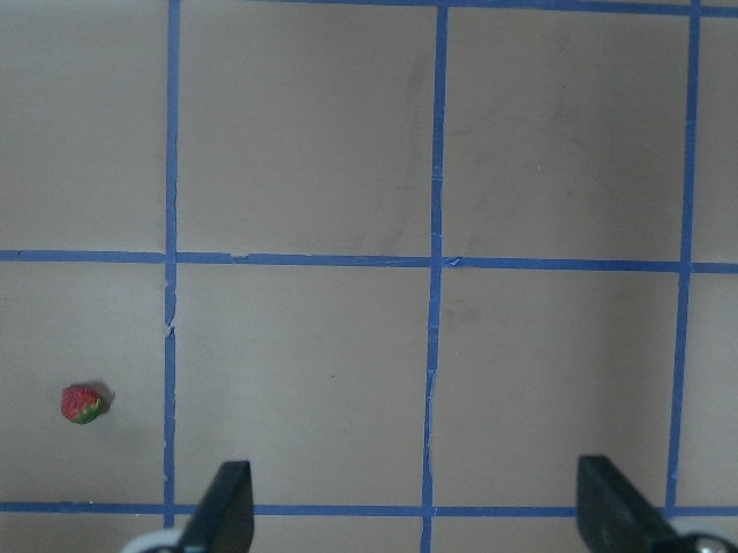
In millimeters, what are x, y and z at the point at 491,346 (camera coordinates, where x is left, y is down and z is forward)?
(-114, 63, 503)

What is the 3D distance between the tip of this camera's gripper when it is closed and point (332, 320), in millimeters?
341

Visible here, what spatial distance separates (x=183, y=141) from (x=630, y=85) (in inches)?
16.31

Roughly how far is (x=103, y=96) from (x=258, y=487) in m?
0.387

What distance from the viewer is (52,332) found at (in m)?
0.489

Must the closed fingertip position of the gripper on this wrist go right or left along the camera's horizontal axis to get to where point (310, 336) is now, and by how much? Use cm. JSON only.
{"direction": "left", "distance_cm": 6.8}

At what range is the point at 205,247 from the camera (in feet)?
1.611

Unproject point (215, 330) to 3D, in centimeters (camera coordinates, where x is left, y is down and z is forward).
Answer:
(14.4, 4.7, 49.4)

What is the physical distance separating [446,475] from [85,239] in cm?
40.0

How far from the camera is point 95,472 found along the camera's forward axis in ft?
1.628

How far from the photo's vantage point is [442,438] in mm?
506

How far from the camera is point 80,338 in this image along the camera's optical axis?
490mm

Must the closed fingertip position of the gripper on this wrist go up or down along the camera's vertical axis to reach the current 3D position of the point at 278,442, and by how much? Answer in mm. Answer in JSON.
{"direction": "down", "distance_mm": 96}

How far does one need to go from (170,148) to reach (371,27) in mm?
214

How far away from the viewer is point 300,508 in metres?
0.504

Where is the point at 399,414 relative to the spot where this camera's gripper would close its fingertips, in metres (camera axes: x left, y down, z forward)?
(-0.015, 0.070, 0.343)

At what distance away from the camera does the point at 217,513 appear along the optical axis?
118mm

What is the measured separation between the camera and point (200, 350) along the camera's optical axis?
0.495 metres

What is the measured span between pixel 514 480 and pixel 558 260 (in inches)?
8.40

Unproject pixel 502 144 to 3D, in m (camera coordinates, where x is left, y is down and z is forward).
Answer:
(-0.122, -0.124, 0.495)

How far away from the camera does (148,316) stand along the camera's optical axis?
0.491 metres

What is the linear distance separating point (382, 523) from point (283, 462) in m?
0.111
